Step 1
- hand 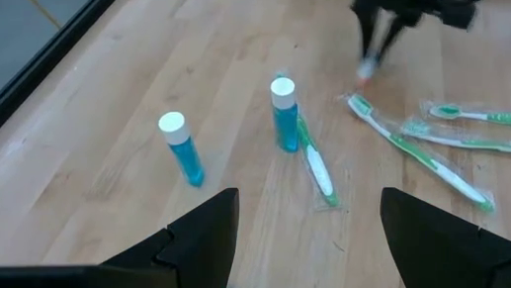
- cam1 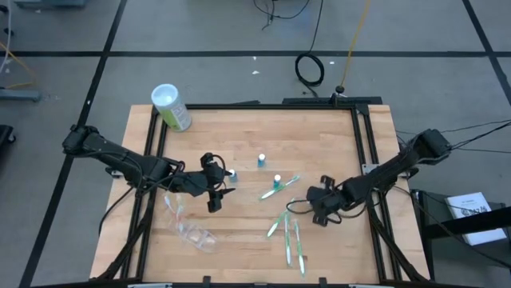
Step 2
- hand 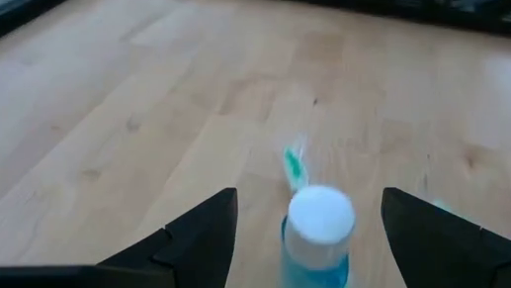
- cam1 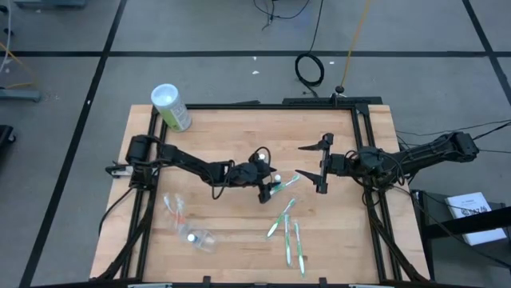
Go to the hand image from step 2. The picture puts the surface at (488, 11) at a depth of 351mm.
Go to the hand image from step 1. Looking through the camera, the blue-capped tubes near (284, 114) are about 306mm away.
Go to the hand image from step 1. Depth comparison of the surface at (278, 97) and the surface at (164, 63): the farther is the surface at (164, 63).
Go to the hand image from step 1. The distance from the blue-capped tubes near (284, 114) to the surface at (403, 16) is 177mm.
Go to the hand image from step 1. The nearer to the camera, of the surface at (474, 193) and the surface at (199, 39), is the surface at (474, 193).
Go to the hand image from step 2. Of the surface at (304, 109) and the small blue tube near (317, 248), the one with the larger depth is the surface at (304, 109).
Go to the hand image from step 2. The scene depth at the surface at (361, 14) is 394mm.
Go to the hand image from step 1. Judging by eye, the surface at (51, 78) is 465mm from the camera.
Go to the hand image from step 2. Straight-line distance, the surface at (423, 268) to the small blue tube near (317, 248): 31mm.
